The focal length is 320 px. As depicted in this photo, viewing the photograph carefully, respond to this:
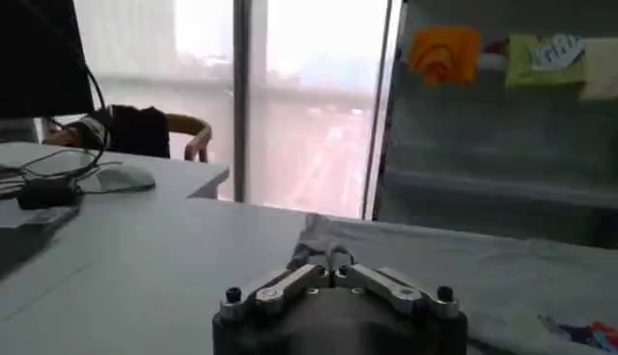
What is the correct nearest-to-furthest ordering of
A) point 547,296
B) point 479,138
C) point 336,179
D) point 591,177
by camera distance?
point 547,296 → point 591,177 → point 479,138 → point 336,179

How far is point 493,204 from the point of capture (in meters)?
1.340

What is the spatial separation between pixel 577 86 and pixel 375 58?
0.793 meters

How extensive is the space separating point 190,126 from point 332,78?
726mm

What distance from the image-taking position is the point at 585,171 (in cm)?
116.8

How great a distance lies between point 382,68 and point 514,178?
0.715 m

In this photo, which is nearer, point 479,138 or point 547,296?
point 547,296

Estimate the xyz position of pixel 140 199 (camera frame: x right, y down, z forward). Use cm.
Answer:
(-28.1, 3.0, 52.5)

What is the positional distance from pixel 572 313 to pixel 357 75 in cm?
132.3

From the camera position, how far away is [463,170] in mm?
1068

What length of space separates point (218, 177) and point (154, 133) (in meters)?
1.024

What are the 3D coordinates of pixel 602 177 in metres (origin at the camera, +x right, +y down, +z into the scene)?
(1.017, -0.015, 1.102)

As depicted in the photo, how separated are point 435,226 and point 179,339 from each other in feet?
4.330

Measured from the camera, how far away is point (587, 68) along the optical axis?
33.04 inches

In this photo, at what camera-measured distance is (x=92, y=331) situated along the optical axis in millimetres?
265

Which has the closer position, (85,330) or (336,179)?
(85,330)

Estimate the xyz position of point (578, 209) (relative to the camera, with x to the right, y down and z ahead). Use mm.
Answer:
(1099, 116, 1292)

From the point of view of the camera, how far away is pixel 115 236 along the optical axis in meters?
0.410

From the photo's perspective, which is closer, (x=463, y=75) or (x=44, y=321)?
(x=44, y=321)

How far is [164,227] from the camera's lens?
1.455 feet

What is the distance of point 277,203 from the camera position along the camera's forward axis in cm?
176.7

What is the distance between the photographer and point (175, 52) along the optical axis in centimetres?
165.0

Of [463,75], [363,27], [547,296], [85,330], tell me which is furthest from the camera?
[363,27]
